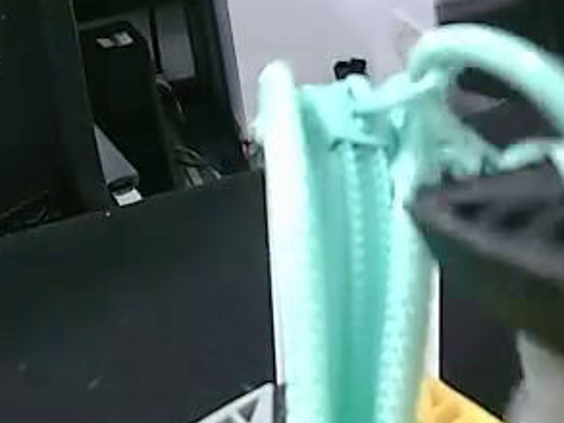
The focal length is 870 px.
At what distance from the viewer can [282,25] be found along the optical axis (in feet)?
6.63

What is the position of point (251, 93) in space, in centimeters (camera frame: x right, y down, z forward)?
(-7.2, -28.1, 210.6)

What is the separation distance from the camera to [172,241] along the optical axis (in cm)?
49.0

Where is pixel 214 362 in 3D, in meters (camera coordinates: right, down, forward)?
(-0.031, 0.070, 0.407)

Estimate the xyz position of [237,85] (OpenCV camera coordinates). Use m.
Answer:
(-0.104, -0.297, 2.094)

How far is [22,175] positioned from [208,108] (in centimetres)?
143.9

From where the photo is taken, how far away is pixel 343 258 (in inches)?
4.41

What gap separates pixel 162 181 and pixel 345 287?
1.93 metres

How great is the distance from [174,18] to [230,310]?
160.3 centimetres

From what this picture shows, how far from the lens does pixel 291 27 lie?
6.632 feet

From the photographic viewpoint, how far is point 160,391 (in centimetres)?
39.6

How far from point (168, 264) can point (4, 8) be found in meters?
0.25

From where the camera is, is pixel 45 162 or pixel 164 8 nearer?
pixel 45 162

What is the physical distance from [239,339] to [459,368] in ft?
0.35

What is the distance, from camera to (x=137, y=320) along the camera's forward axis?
1.442ft

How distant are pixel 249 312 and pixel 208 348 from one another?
0.03 m

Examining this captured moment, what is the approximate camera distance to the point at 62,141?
2.318ft

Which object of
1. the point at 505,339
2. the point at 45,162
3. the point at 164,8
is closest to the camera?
the point at 505,339

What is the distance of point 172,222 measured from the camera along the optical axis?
0.51 m

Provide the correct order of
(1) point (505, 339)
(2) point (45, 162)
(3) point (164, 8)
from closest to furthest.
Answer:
1. (1) point (505, 339)
2. (2) point (45, 162)
3. (3) point (164, 8)

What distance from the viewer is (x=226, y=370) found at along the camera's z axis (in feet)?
1.32
